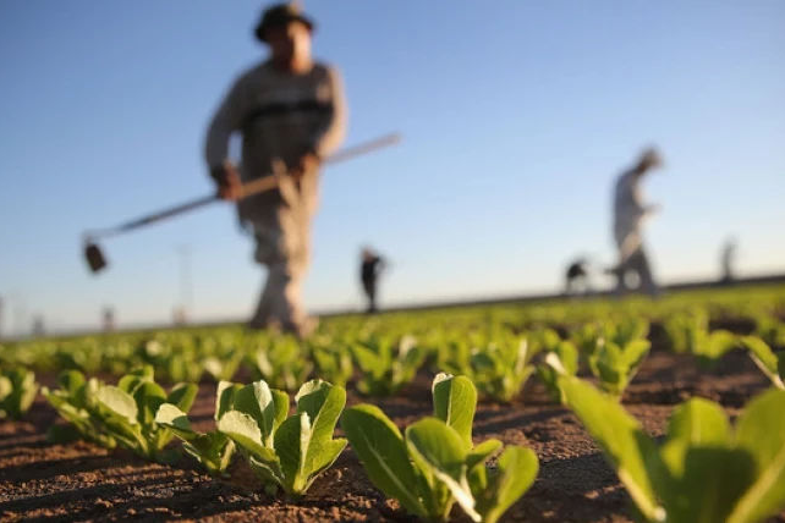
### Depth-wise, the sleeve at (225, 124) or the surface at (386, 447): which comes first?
the surface at (386, 447)

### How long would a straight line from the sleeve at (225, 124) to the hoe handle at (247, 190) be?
0.47 m

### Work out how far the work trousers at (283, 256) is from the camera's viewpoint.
3.31 m

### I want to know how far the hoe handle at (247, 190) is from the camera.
3.20 m

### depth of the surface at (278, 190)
3.38 m

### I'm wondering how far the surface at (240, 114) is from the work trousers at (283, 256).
0.84 m

